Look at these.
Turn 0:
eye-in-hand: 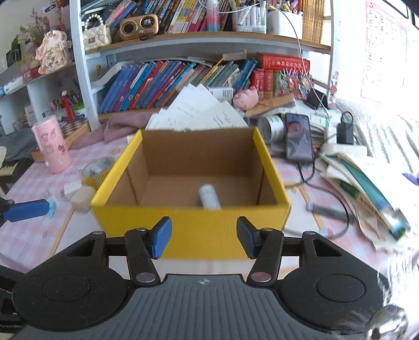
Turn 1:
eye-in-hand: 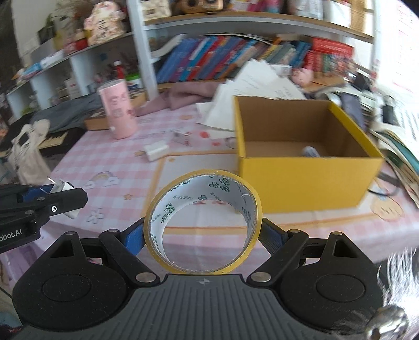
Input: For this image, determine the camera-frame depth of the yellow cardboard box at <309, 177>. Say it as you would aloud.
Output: Twenty-five centimetres.
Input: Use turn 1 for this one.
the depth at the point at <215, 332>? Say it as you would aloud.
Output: Three centimetres.
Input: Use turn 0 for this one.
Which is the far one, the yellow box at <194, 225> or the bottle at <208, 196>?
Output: The bottle.
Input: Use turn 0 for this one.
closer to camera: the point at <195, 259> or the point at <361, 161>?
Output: The point at <195, 259>.
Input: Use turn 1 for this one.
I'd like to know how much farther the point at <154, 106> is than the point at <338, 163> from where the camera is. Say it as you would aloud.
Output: Forty-four centimetres.
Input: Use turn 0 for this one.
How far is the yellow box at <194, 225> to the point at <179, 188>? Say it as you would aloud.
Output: Twenty centimetres.
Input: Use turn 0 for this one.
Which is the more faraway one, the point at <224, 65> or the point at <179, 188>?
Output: The point at <224, 65>.
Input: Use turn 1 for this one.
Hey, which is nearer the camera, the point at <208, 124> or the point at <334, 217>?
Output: The point at <334, 217>.
